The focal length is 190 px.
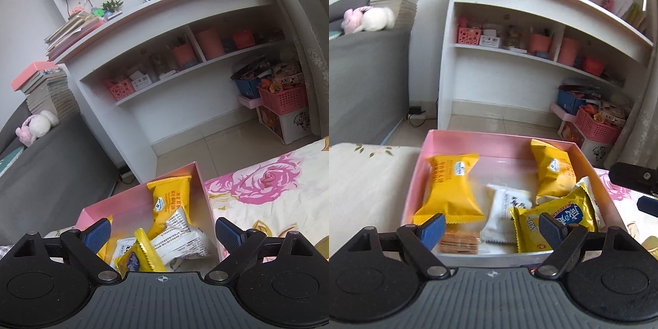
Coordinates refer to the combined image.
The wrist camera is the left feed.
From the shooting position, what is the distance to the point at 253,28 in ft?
2.199

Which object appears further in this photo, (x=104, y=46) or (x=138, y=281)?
(x=104, y=46)

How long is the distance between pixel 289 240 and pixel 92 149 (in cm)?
101.6

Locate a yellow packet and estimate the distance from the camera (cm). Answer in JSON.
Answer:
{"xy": [171, 200], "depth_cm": 25.6}

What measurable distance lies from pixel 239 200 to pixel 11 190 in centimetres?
62.8

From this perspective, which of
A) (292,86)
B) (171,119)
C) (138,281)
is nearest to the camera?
(138,281)

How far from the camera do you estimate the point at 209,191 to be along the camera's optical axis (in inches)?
11.66

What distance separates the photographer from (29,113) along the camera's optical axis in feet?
2.537

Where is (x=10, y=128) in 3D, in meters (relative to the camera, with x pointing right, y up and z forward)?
(-0.881, 0.223, 0.806)

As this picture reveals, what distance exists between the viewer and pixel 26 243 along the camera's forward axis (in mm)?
65

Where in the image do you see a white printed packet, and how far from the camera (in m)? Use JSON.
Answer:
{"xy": [181, 238], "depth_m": 0.193}

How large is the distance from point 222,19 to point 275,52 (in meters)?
0.320

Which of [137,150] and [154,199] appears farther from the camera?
[137,150]

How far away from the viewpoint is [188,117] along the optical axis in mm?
1080

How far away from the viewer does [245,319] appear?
0.031 metres

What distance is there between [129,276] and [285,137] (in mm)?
887

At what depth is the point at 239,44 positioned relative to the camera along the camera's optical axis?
0.708m

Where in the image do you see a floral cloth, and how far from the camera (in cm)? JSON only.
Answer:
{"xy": [290, 192], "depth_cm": 21.5}

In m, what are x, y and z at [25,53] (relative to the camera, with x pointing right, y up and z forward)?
(-0.877, 0.728, 0.801)

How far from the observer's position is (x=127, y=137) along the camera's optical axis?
868mm
